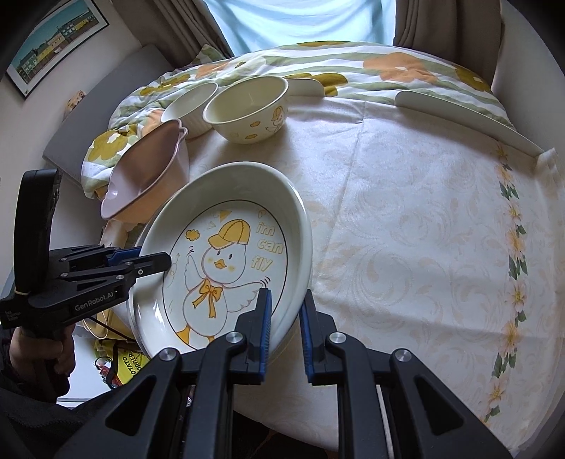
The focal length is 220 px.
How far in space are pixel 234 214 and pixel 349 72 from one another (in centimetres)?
73.7

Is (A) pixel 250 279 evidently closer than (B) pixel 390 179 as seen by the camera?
Yes

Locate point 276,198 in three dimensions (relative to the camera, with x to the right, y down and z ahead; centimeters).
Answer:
(-0.5, -2.9, 14.8)

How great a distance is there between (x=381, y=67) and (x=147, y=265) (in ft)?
2.941

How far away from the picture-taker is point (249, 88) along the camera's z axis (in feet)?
0.802

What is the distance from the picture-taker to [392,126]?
0.212 metres

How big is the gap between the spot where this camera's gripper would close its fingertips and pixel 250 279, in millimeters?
30

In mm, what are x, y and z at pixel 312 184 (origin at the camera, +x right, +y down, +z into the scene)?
(28, -56, 207)

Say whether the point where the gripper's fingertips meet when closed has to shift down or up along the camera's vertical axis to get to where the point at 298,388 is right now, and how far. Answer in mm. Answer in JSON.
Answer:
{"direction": "down", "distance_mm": 76}

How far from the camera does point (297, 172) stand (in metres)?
0.218

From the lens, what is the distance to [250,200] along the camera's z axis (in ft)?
0.550

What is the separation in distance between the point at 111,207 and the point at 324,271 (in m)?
0.289

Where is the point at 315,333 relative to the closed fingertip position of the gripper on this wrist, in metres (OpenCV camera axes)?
(0.012, 0.000, -0.048)

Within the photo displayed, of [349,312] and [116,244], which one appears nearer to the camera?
[349,312]

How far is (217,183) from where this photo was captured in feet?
0.570

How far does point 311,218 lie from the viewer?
19.3 cm

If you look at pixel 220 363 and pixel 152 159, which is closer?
pixel 220 363

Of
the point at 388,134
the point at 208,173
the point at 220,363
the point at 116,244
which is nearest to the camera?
the point at 220,363

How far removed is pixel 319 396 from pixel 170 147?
356 mm

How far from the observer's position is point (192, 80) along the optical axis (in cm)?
81.8

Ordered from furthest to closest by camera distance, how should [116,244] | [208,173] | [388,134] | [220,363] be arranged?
[116,244] → [388,134] → [208,173] → [220,363]

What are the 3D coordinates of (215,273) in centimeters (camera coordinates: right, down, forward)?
(-5.2, 2.4, 15.8)

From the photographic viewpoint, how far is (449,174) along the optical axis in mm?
173

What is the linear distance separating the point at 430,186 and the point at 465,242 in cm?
6.6

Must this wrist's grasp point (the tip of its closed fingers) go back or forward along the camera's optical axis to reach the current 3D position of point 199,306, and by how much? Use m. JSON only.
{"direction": "forward", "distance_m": 0.021}

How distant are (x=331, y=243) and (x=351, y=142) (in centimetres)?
12.5

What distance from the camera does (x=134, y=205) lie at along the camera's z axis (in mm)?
197
